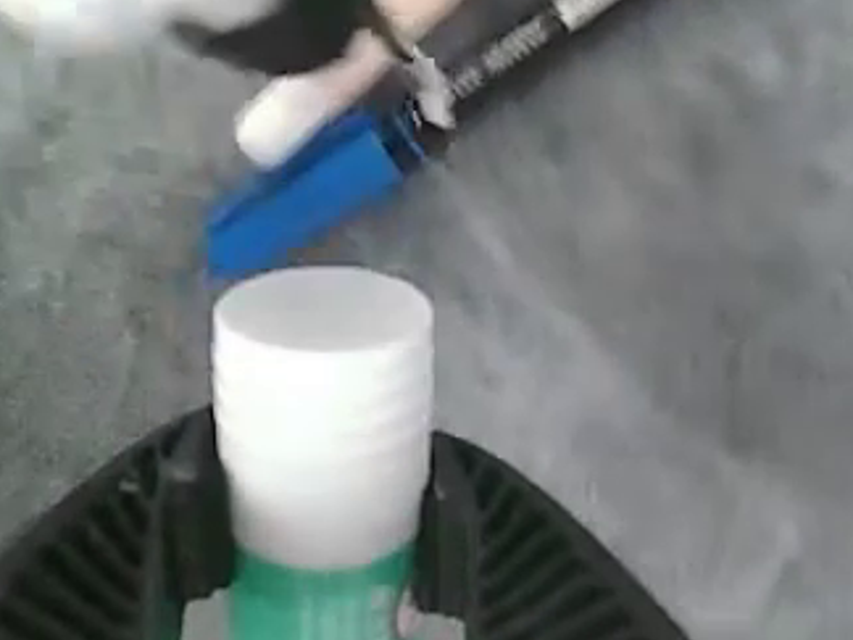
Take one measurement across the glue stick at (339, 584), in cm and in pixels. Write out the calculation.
Physical span ≈ 1.8 cm
Opposite edges: (232, 584), (409, 584)
Span in the image = 409 − 232 = 177 px
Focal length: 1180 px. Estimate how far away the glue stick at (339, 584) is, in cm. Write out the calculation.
Depth = focal length × physical span / span in the image = 1180 × 1.8 / 177 = 12.0 cm
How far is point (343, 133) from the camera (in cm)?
23.0
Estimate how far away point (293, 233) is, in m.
0.230
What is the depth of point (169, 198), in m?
0.237
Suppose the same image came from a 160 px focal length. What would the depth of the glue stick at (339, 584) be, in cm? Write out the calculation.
Depth = focal length × physical span / span in the image = 160 × 1.8 / 177 = 1.6 cm
